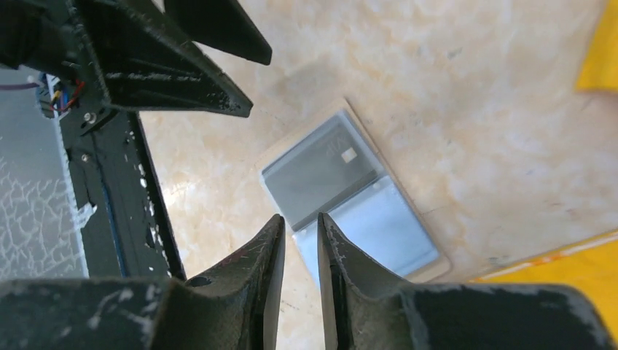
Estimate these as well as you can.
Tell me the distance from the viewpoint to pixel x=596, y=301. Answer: About 18.5 cm
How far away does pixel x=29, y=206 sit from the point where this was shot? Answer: About 42.7 cm
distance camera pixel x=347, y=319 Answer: About 7.1 cm
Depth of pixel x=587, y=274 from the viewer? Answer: About 19.0 cm
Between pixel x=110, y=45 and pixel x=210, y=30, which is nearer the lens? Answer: Pixel x=110, y=45
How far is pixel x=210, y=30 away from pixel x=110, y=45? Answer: About 7.4 cm
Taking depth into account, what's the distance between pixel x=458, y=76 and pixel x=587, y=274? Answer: About 15.4 cm
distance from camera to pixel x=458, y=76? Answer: About 23.5 cm
